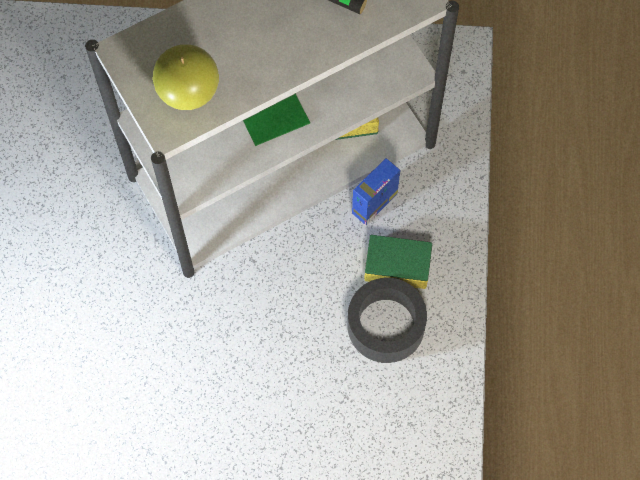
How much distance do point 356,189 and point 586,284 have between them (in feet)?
3.349

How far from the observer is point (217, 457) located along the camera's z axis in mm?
1857

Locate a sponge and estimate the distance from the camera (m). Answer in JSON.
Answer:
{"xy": [398, 260], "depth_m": 1.918}

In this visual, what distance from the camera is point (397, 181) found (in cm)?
194.6

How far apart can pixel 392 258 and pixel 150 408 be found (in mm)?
389

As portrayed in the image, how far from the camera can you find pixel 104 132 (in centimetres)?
203.4

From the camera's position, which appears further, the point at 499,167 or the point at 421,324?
the point at 499,167

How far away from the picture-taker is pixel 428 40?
2087mm

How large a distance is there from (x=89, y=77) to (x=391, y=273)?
55.0 centimetres

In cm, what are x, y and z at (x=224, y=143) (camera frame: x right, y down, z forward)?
(-12.4, -12.6, 180.5)

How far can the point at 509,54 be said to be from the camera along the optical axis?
2.980m

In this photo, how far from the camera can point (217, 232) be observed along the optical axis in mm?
1959

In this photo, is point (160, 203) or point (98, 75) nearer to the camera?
point (98, 75)

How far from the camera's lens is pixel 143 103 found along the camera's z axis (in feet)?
5.315

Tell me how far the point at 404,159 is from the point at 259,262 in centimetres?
26.2

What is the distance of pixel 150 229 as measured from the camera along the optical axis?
197.7 centimetres

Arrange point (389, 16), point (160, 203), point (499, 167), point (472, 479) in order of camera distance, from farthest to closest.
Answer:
point (499, 167)
point (160, 203)
point (472, 479)
point (389, 16)

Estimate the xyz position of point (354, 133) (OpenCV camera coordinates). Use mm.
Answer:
(50, -153, 1999)
